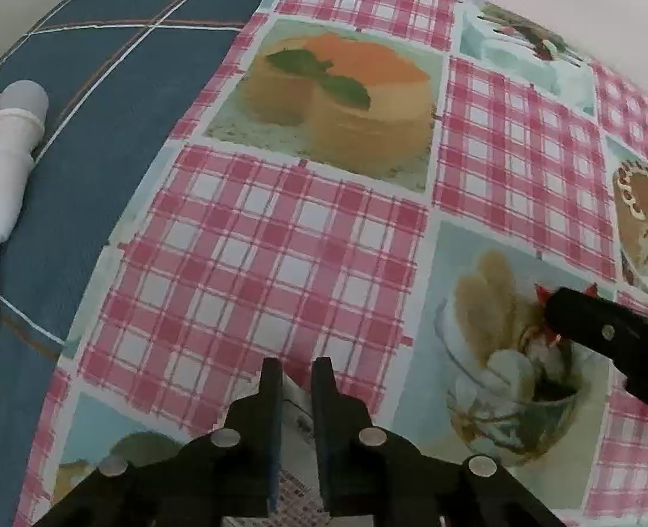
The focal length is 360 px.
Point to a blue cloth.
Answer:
(117, 68)

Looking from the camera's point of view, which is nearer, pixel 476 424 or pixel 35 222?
pixel 476 424

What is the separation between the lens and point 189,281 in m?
0.14

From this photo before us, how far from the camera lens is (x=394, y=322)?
0.14 metres

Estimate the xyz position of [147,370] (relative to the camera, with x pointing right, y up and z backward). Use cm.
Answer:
(-7.0, -4.3, -12.6)

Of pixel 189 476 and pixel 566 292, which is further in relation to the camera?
pixel 566 292

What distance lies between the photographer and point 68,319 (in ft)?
0.43

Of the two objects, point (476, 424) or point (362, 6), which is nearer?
point (476, 424)

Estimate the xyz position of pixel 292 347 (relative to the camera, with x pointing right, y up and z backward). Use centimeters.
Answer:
(-1.2, -3.2, -13.4)

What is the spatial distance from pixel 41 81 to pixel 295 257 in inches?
10.26

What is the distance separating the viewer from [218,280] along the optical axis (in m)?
0.14

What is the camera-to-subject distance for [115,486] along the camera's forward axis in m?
0.06

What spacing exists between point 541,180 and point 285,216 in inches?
5.67

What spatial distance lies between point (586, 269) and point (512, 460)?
10.6 cm

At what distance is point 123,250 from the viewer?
0.474 ft

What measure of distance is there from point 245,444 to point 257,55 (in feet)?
0.69

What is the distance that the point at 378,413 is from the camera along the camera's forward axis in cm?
12.7

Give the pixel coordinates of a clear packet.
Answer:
[293,512]

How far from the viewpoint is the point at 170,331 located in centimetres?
13.3
